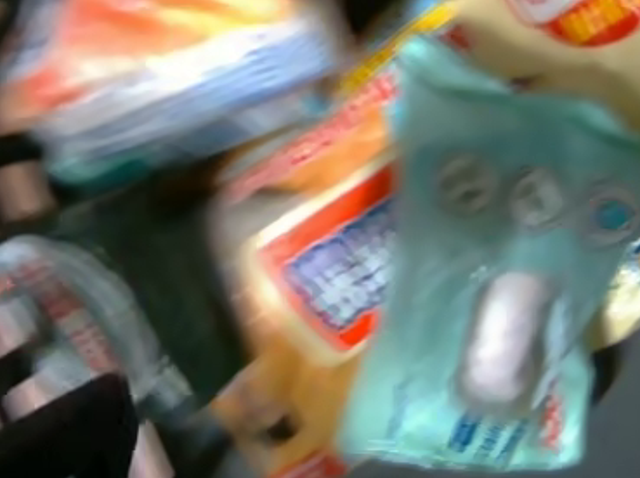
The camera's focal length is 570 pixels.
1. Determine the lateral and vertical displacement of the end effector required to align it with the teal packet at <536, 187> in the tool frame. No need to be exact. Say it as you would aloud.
Right by thirty-three millimetres and up by nineteen millimetres.
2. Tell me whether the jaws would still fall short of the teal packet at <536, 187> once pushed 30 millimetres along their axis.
Yes.
